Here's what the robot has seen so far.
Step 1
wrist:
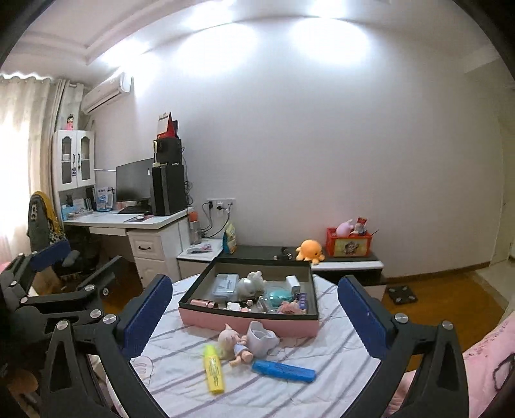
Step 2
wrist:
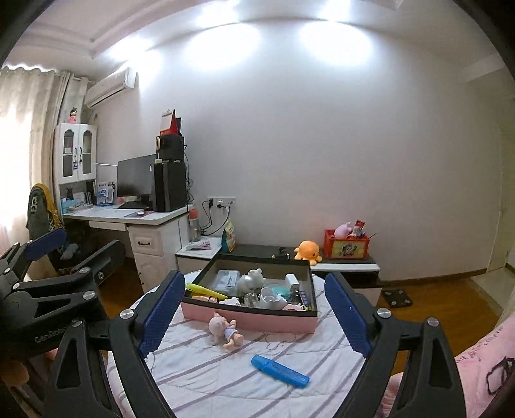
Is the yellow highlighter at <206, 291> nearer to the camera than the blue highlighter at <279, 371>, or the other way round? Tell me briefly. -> The blue highlighter, by the look of it.
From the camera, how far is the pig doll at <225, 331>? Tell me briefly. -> 32.0 cm or so.
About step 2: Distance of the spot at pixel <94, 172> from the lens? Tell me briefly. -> It's roughly 181.1 cm from the lens.
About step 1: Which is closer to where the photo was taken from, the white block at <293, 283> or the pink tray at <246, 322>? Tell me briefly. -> The pink tray is the nearer one.
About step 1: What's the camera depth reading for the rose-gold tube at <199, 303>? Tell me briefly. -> Roughly 37.9 cm from the viewpoint.
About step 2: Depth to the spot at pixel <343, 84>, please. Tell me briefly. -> Its depth is about 122.0 cm.
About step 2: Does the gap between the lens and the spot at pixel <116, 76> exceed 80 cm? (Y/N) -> Y
